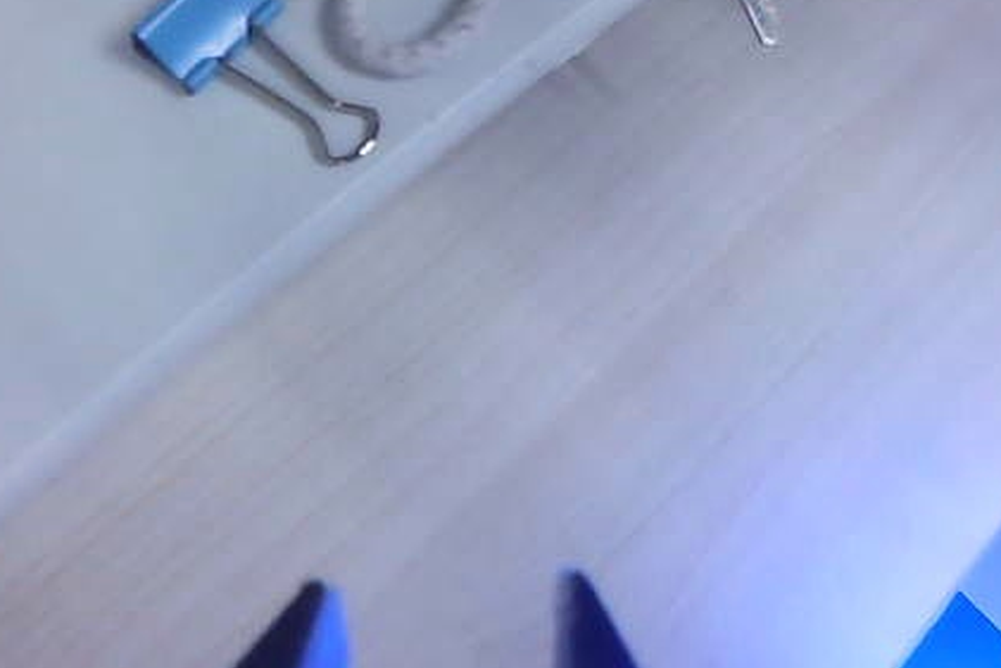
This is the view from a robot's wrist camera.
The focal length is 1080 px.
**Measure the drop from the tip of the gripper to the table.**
3.9 in

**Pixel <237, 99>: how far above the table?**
0.0 in

